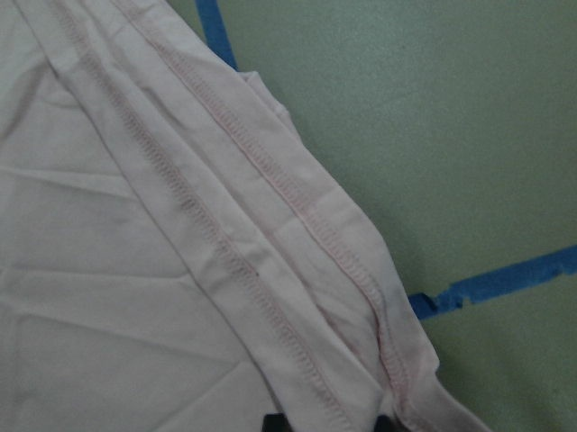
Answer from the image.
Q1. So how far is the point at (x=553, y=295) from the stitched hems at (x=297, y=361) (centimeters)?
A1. It comes to 10.0 centimeters.

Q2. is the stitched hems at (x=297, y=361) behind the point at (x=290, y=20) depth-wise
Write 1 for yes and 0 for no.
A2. 0

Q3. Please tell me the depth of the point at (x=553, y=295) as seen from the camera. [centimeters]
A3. I'd estimate 15.8 centimeters.

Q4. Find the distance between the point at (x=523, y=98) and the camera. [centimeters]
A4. I'd say 17.5 centimeters.

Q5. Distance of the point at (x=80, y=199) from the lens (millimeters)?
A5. Maybe 182 millimeters.

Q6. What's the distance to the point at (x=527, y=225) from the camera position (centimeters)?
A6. I'd say 16.5 centimeters.

